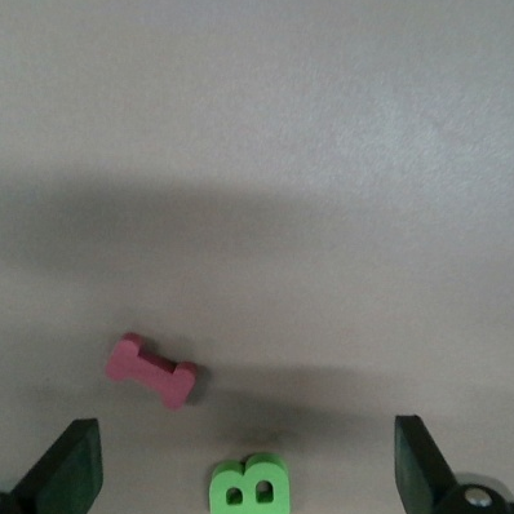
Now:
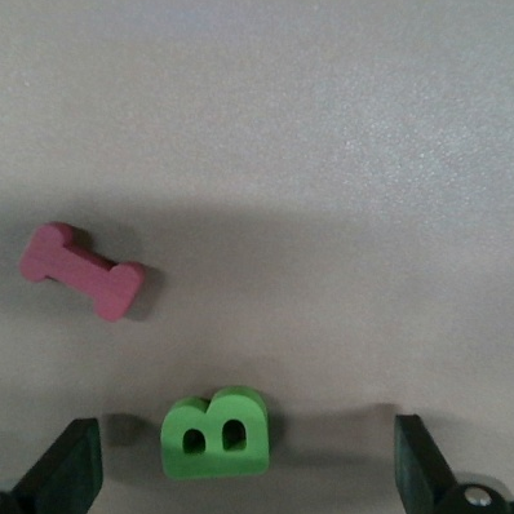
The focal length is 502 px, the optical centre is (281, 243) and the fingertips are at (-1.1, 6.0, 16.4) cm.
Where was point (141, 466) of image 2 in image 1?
[193, 512]
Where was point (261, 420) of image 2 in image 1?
[284, 479]
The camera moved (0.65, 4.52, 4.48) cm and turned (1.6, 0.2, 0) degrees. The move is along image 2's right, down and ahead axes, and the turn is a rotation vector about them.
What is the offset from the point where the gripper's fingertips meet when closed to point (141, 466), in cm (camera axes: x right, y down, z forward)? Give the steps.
Match in image 1: (193, 512)
Lens distortion: small
With the camera's turn undone = (193, 512) rotated by (-1.6, -0.2, 0) degrees = (190, 530)
Parallax in y = 530 - 466 = 64 px
Pixels from centre = 530 - 243 = 287 px
Depth = (focal length × move down - pixels from centre × move ahead) / parallax = (502 × 4.52 - 287 × 4.48) / 64 = (2269.04 - 1285.76) / 64 = 983.28 / 64 = 15.4 cm
Right of the camera = (x - centre x) × depth / focal length = (141 - 281) × 15.4 / 502 = -4.3 cm
Down from the camera = (y - centre y) × depth / focal length = (466 - 243) × 15.4 / 502 = 6.8 cm
Offset = (right, down, depth) - fingertips = (-4.3, 6.8, 15.4) - (-1.1, 6.0, 16.4) = (-3.2, 0.8, -1.0) cm
Between the fingers? maybe
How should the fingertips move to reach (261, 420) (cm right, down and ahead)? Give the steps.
Match in image 1: (284, 479)
Lens distortion: small
With the camera's turn undone = (284, 479) rotated by (-1.6, -0.2, 0) degrees = (282, 496)
Parallax in y = 496 - 420 = 76 px
Pixels from centre = 496 - 243 = 253 px
Depth = (focal length × move down - pixels from centre × move ahead) / parallax = (502 × 4.52 - 253 × 4.48) / 76 = (2269.04 - 1133.44) / 76 = 1135.6 / 76 = 14.9 cm
Right of the camera = (x - centre x) × depth / focal length = (261 - 281) × 14.9 / 502 = -0.6 cm
Down from the camera = (y - centre y) × depth / focal length = (420 - 243) × 14.9 / 502 = 5.3 cm
Offset = (right, down, depth) - fingertips = (-0.6, 5.3, 14.9) - (-1.1, 6.0, 16.4) = (0.5, -0.7, -1.5) cm
Between the fingers? yes
